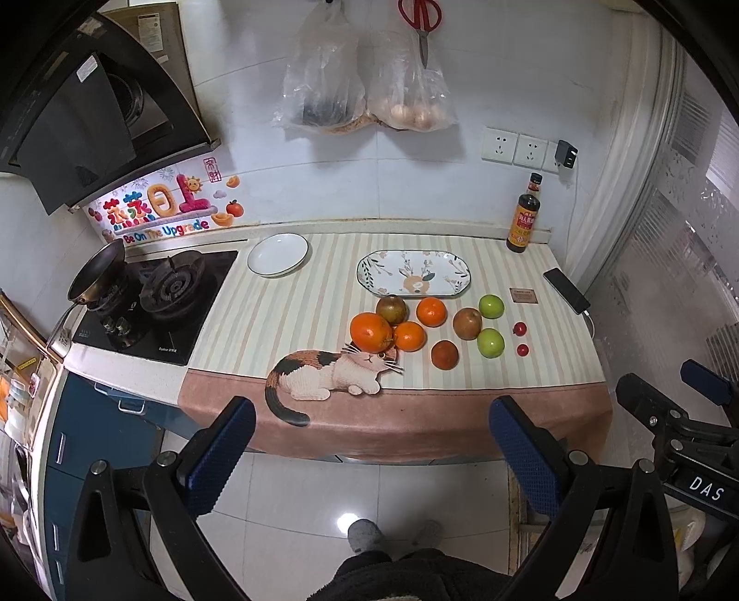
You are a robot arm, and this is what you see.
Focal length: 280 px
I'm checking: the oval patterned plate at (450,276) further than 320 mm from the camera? Yes.
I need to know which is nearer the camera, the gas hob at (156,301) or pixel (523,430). Pixel (523,430) is in front.
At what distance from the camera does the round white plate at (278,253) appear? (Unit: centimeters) Approximately 77.0 cm.
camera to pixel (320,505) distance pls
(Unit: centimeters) Around 99.3 cm.
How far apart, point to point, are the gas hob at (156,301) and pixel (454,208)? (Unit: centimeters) Looks like 91.1 cm.
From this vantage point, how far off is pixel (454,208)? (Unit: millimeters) Roughly 742 mm from the viewpoint.
